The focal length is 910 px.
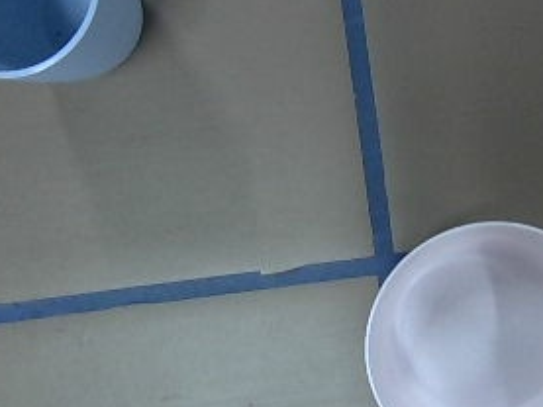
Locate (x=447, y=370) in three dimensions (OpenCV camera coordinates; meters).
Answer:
(0.090, 0.085, 0.453)

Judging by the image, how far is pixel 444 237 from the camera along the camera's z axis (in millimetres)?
420

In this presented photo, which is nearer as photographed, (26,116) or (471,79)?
(471,79)

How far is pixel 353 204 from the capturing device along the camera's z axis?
0.46 metres

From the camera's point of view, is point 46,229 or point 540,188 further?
point 46,229

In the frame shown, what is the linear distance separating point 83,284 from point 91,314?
16mm

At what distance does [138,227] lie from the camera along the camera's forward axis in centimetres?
47.4

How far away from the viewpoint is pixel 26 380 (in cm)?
48.4

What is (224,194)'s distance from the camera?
1.533 ft

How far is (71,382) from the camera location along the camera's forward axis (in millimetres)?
481

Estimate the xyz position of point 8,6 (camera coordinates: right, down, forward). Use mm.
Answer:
(-121, -91, 454)

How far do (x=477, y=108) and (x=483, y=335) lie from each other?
0.375ft

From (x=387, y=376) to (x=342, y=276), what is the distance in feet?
0.18

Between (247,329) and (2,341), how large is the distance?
126mm

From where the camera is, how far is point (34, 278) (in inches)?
18.94

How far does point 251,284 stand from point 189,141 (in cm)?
7.8

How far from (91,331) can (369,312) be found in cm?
14.3

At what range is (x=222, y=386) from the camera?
471mm

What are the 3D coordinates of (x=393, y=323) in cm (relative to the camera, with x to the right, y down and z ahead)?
(6.1, 6.0, 45.1)

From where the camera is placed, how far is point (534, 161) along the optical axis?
1.464 feet
